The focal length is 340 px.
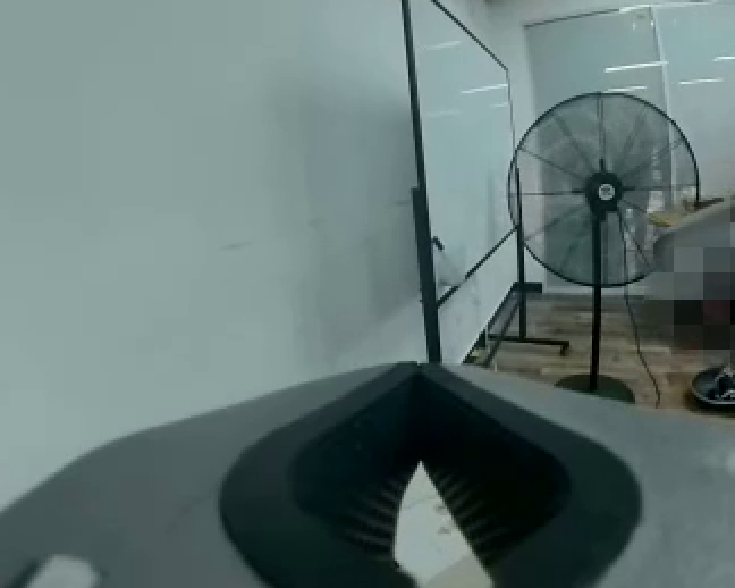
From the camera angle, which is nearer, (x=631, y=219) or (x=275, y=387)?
(x=275, y=387)

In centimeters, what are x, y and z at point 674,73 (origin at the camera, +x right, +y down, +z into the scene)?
(220.9, -143.3, 150.8)

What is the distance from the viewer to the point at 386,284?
1248 millimetres

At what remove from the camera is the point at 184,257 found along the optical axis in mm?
658

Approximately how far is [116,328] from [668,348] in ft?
7.882

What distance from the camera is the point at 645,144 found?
930 millimetres

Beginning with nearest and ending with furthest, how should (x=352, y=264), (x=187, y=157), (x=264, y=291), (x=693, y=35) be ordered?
(x=187, y=157)
(x=264, y=291)
(x=352, y=264)
(x=693, y=35)

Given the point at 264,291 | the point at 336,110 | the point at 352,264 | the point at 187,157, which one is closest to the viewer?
the point at 187,157

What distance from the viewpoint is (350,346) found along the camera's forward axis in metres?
1.116

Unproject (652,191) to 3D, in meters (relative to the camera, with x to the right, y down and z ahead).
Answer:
(1.075, -0.325, 0.994)

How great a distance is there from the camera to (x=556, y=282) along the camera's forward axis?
2.631 m

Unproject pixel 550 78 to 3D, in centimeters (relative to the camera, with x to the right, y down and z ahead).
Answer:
(142.0, -161.4, 204.4)

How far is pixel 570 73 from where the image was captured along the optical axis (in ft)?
6.381

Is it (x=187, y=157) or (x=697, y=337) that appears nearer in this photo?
(x=187, y=157)

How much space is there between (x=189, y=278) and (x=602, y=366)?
1.966 metres

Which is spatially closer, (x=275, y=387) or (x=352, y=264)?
(x=275, y=387)

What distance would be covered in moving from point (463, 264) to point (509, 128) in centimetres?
109.5

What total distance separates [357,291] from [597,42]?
258.4 cm

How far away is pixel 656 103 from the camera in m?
1.680

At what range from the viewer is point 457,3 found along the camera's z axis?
1578 millimetres

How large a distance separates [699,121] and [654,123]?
157.5 cm

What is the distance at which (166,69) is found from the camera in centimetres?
53.0

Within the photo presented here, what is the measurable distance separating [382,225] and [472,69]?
68.6 centimetres
